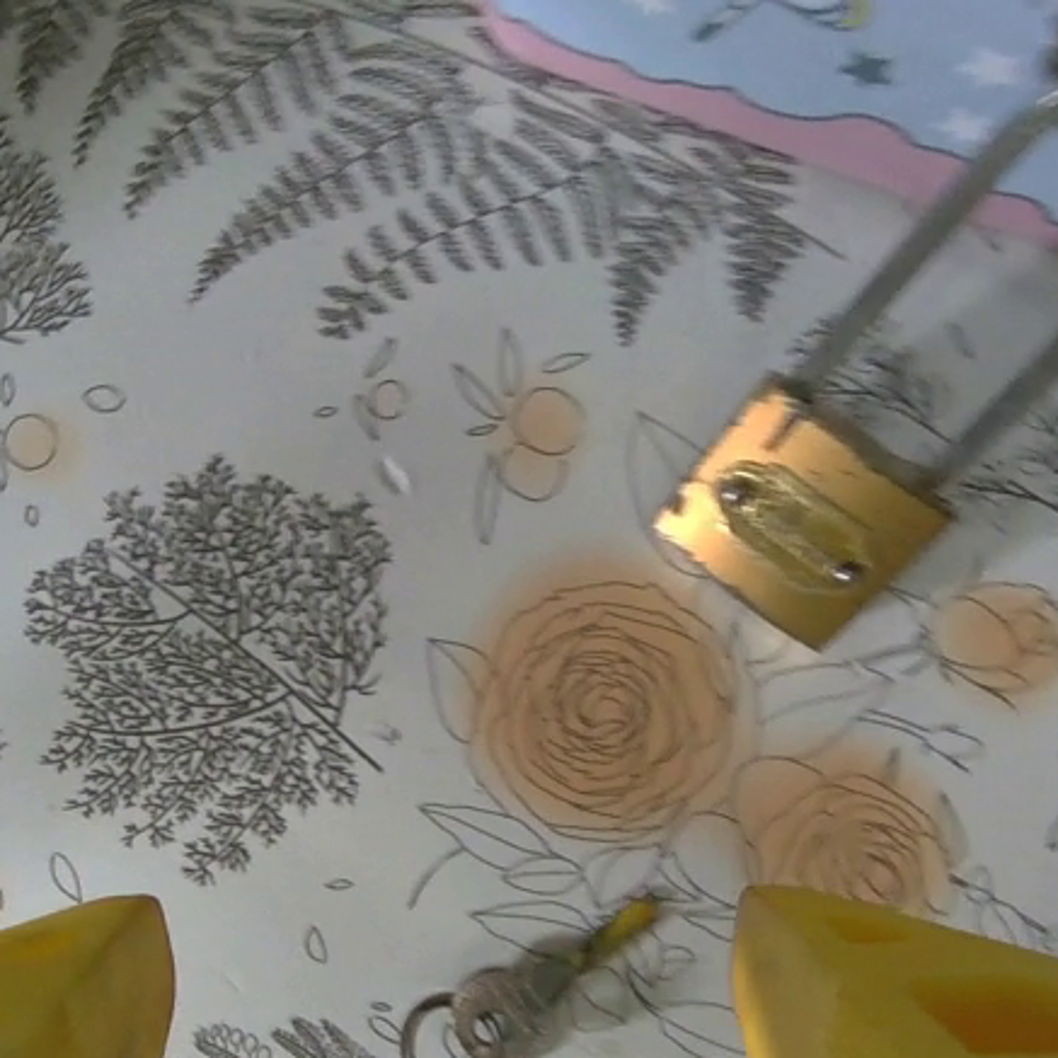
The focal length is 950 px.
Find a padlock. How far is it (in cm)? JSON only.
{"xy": [800, 509], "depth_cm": 12.1}
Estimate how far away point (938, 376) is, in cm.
13.9
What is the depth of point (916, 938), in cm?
7.7
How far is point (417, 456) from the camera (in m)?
0.144
